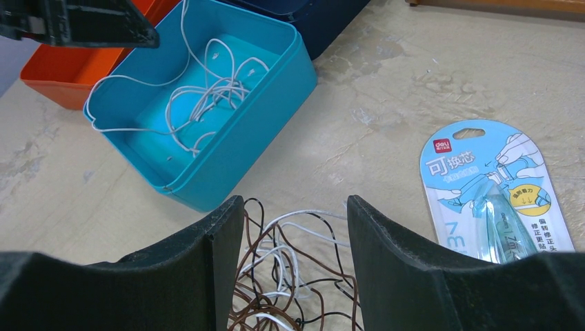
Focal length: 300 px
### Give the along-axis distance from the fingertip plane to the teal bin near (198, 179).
about 0.064 meters

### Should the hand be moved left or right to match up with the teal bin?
left

